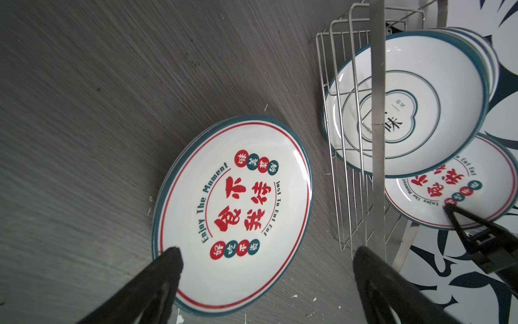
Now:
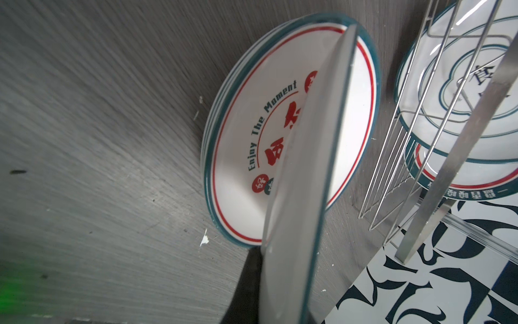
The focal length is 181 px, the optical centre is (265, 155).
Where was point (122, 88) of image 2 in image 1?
[82, 212]
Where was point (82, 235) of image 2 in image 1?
out of view
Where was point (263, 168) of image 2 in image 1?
[217, 236]
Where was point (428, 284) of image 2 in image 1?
[452, 299]
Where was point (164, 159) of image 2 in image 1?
[125, 255]
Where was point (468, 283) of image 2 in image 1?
[489, 286]
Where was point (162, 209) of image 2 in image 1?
hidden
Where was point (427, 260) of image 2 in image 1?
[442, 271]
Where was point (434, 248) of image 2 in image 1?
[443, 256]
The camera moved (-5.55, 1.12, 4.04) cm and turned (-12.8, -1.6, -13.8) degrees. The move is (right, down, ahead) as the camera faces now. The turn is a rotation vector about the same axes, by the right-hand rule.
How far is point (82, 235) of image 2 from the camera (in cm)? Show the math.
Match in image 1: out of view, so can't triangulate
Depth: about 12.2 cm
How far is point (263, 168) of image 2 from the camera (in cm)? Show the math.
Match in image 1: (217, 236)
Lens distortion: small
With the camera's turn undone = (217, 236) rotated by (12.8, 1.6, 13.8) degrees = (213, 179)
Parallax in x = 213 - 263 = -50 px
Pixels from centre = 213 - 265 = -52 px
Depth = (focal length * move right - pixels from centre * move ahead) / parallax = (181 * (-5.55) - (-52) * 4.04) / (-50) = (-1004.55 - (-210.08)) / (-50) = -794.47 / (-50) = 15.9 cm
